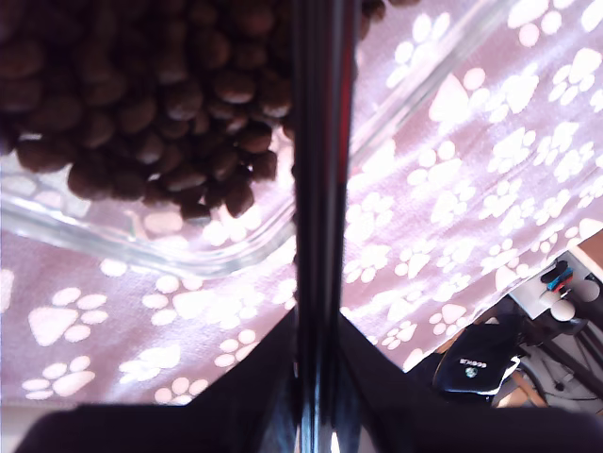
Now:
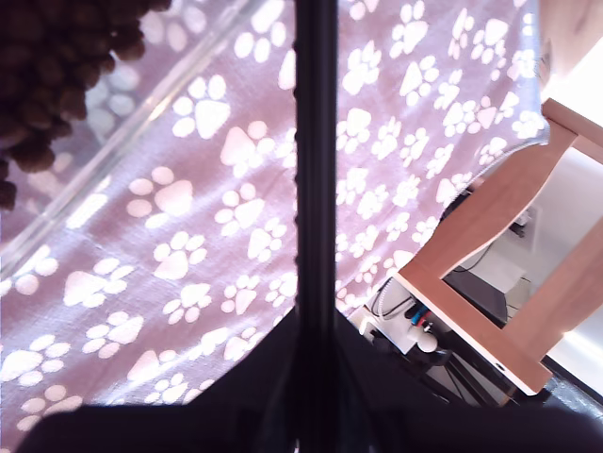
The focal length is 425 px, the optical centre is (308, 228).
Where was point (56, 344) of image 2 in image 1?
[254, 294]
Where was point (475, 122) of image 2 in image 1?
out of view
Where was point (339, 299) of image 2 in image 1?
[509, 269]
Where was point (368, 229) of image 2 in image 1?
[560, 194]
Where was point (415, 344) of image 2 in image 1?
[547, 310]
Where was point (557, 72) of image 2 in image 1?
out of view
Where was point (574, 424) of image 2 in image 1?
on the gripper
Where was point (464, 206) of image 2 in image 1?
out of view
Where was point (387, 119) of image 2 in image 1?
out of view
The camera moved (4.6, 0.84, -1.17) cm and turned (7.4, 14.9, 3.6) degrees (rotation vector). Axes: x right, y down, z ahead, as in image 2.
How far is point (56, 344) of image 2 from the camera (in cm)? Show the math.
Same point in image 1: (254, 294)
Lens distortion: small
Without the rotation = (254, 294) rotated by (-7.4, -14.9, -3.6) degrees = (138, 366)
Disparity in x = 138 − 56 = 82 px
Pixels from centre = 138 − 308 = -170 px
Depth = (focal length × move right − pixels from centre × move ahead) ÷ disparity = (425 × 4.6 − (-170) × (-1.17)) ÷ 82 = (1955 − 198.9) ÷ 82 = 1756.1 ÷ 82 = 21.4 cm
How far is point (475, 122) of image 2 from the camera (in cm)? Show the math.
Same point in image 1: out of view, so can't triangulate
Depth by eye ≈ 38.2 cm
